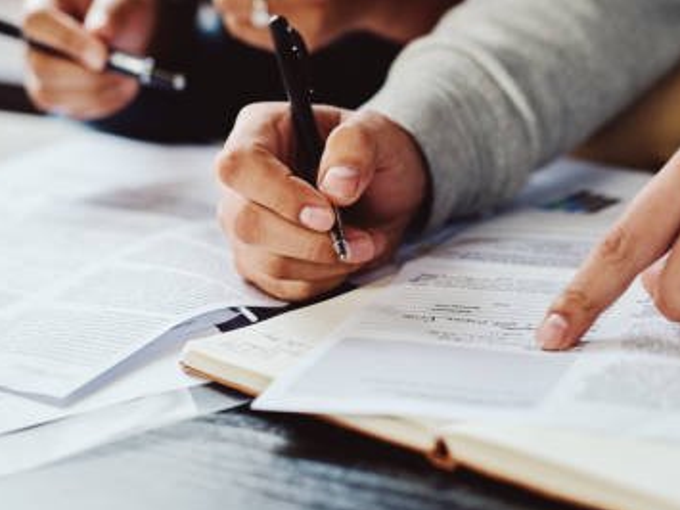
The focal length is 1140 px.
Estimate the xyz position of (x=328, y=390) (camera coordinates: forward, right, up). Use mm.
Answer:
(525, -5, -62)

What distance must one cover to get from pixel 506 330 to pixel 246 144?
185 mm

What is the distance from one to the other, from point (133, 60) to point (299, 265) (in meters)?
0.35

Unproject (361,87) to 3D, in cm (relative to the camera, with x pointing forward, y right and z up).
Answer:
(79, 1, 12)

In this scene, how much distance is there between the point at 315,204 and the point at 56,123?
2.09 ft

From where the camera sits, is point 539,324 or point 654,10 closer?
point 539,324

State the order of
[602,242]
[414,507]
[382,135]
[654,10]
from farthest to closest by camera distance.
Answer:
[654,10] → [382,135] → [602,242] → [414,507]

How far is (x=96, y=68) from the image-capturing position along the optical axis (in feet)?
3.07

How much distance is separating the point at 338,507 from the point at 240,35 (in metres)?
0.54

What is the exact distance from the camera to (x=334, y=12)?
915 mm

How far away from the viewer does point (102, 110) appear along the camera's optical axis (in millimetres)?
1004

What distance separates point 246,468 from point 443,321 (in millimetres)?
145

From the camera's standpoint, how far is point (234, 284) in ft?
2.22

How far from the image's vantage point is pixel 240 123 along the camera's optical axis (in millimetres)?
692

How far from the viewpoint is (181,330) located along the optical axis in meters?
0.63

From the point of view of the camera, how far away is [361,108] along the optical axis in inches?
28.8

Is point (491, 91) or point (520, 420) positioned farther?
point (491, 91)

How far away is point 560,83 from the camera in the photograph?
788 mm

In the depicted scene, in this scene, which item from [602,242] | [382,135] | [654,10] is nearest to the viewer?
[602,242]

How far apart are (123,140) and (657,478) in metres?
0.72

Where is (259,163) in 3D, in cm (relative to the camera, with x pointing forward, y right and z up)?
(64, -4, 5)

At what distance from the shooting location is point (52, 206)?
2.90 feet

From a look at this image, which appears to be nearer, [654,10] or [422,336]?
[422,336]
